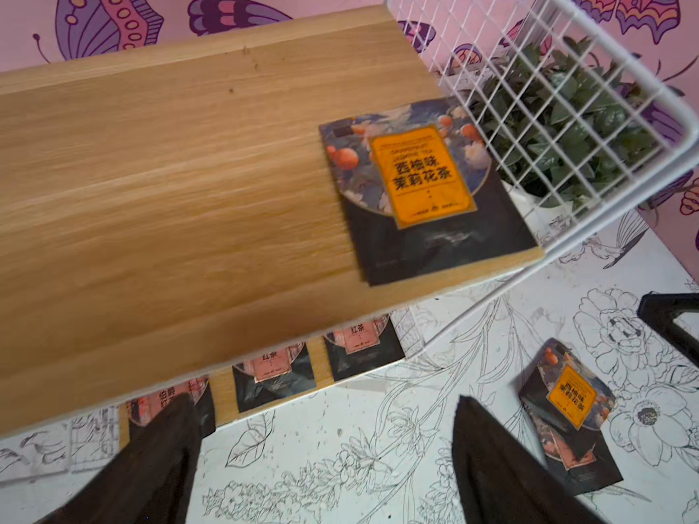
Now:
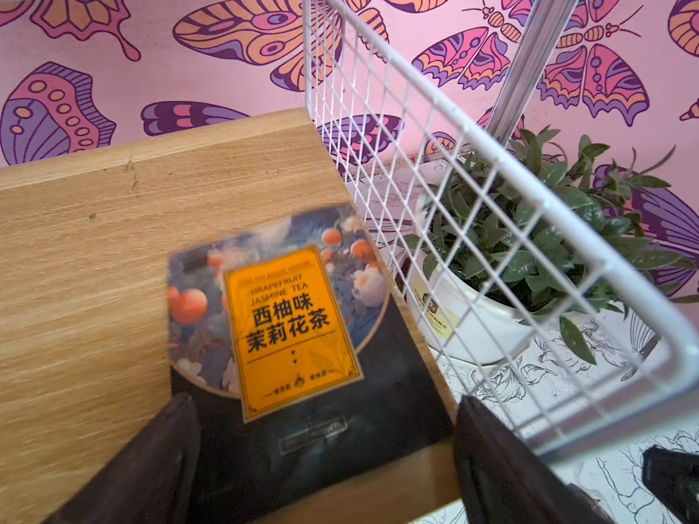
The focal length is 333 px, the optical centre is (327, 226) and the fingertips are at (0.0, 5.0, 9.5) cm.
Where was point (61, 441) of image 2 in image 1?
[268, 230]
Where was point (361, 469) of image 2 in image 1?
[478, 259]
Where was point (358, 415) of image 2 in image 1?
[475, 230]
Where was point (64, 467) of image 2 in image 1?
[276, 242]
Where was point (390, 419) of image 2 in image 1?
[496, 235]
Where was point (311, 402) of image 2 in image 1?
[443, 220]
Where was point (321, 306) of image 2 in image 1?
[444, 165]
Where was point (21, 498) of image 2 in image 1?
[255, 256]
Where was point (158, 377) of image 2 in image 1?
[320, 197]
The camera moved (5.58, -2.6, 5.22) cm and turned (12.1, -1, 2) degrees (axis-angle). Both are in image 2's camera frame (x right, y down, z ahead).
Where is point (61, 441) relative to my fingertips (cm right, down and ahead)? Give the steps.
In image 1: (268, 230)
Lens distortion: small
Without the rotation = (268, 230) rotated by (-12.1, 1, -2) degrees = (274, 303)
Shift in x = 274 − 61 = 213 px
Pixels from centre = 274 − 327 = -53 px
Depth = (focal length × move right − pixels from centre × move ahead) ÷ shift = (333 × 5.58 − (-53) × 5.22) ÷ 213 = (1858.14 − (-276.66)) ÷ 213 = 2134.8 ÷ 213 = 10.0 cm
Right of the camera ≈ -8.0 cm
Down from the camera ≈ 6.1 cm
Offset = (right, down, depth) − fingertips = (-8.0, 6.1, 10.0) − (0.0, 5.0, 9.5) = (-8.0, 1.1, 0.5) cm
Between the fingers? no
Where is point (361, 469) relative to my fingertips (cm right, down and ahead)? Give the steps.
In image 1: (478, 259)
Lens distortion: small, but non-square pixels can throw off triangulation
Estimated depth ≈ 9.2 cm
Right of the camera ≈ 0.9 cm
Down from the camera ≈ 6.3 cm
Offset = (right, down, depth) − fingertips = (0.9, 6.3, 9.2) − (0.0, 5.0, 9.5) = (0.9, 1.3, -0.3) cm
Between the fingers? yes
